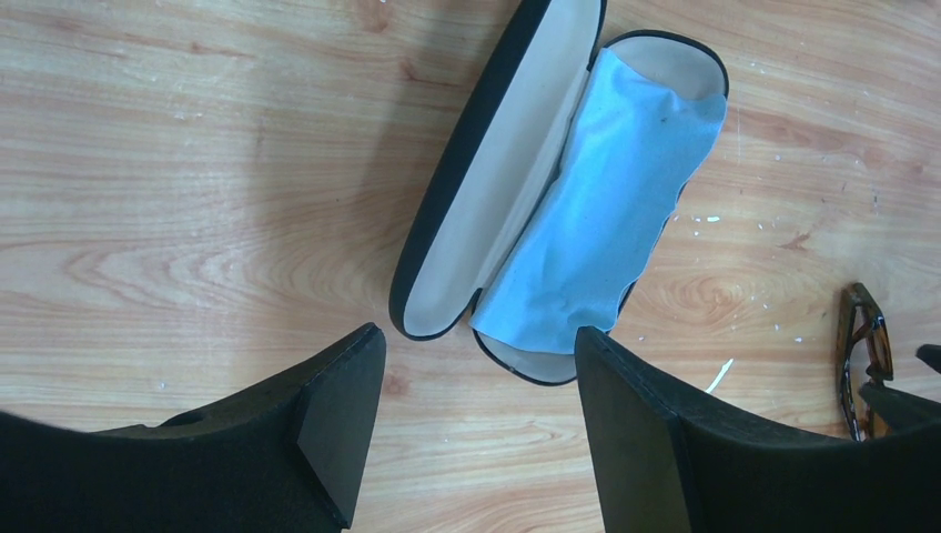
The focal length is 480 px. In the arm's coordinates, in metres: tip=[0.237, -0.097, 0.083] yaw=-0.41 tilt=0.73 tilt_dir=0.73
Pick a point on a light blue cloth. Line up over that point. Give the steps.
Light blue cloth: pixel (641, 133)
Going straight down, the gripper lands at: (435, 291)
Error right in the picture ~ 0.093 m
Error up in the picture ~ 0.064 m
Picture right, in the arm's axes = (cos(yaw), sin(yaw)) = (cos(-0.41), sin(-0.41)) = (0.917, -0.399)
Picture up, in the arm's axes = (-sin(yaw), cos(yaw)) = (0.399, 0.917)
Move = error right * picture right + error up * picture up = 0.093 * (0.917, -0.399) + 0.064 * (0.399, 0.917) = (0.111, 0.022) m
Target = tip + move = (0.237, -0.097) + (0.111, 0.022) = (0.348, -0.075) m
Length of the move = sqrt(0.111**2 + 0.022**2) = 0.113 m
Lined up to begin with (within 0.02 m)? 0.113 >= 0.02, so no
